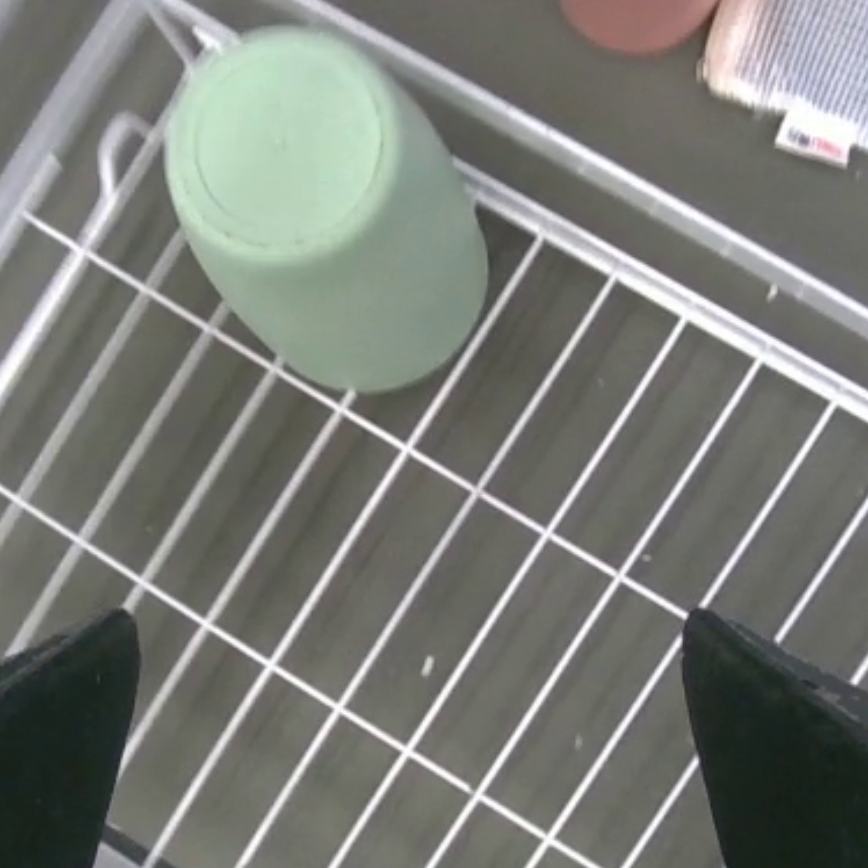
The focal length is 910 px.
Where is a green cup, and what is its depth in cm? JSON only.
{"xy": [316, 186], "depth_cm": 19.1}
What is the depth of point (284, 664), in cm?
34.5
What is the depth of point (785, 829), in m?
0.108
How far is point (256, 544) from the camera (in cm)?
34.5
